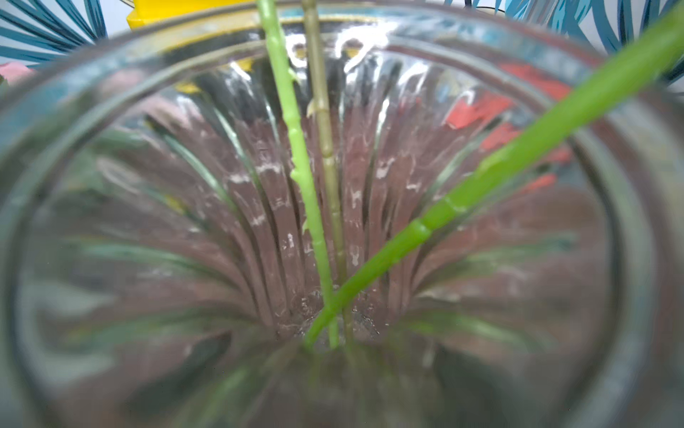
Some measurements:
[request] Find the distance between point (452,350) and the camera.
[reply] Roughly 101 millimetres.
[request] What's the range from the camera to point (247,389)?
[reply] Roughly 95 millimetres.
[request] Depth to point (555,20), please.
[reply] Roughly 486 millimetres.
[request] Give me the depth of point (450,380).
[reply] Roughly 72 millimetres.
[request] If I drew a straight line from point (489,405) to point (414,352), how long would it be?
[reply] Roughly 52 millimetres.
